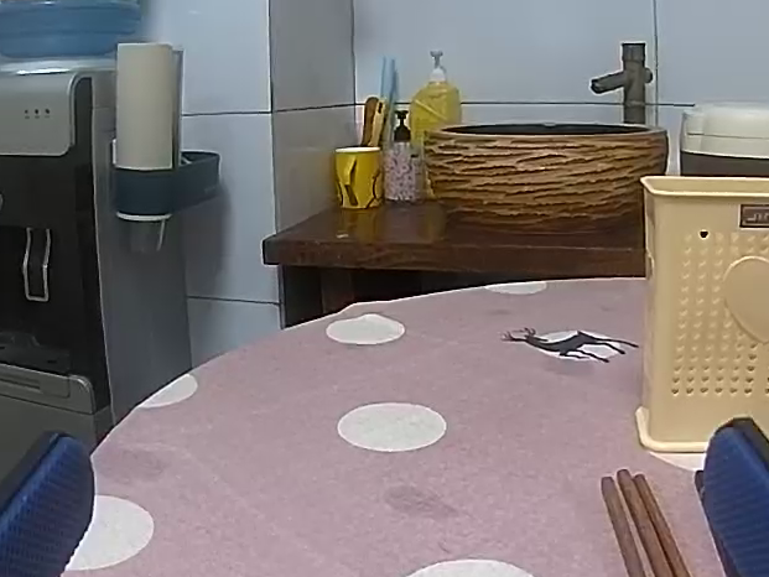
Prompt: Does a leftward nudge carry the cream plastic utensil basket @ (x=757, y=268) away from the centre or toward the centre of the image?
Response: toward the centre

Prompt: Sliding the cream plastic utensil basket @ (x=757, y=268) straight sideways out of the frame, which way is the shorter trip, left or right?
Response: right

